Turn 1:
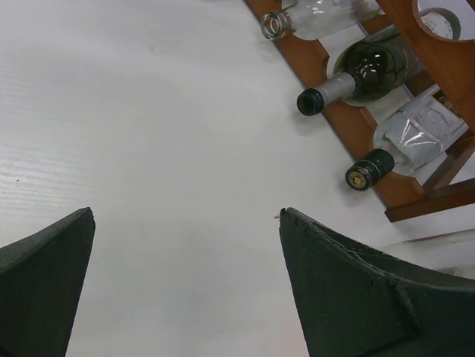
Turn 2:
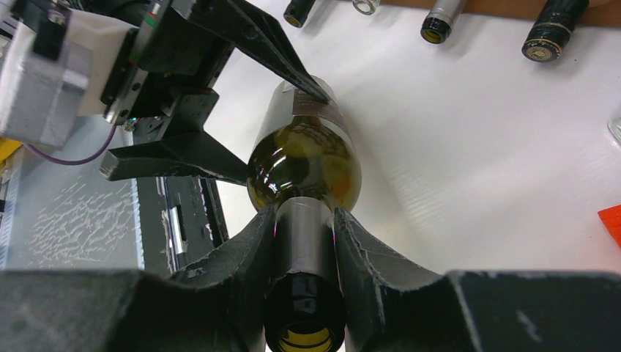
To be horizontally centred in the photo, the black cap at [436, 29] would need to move left.
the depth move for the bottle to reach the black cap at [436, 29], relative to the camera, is farther
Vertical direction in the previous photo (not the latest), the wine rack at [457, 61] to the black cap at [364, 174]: down.
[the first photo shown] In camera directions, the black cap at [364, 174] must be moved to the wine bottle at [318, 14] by 2.6 cm left, 18.6 cm up and 5.2 cm forward.
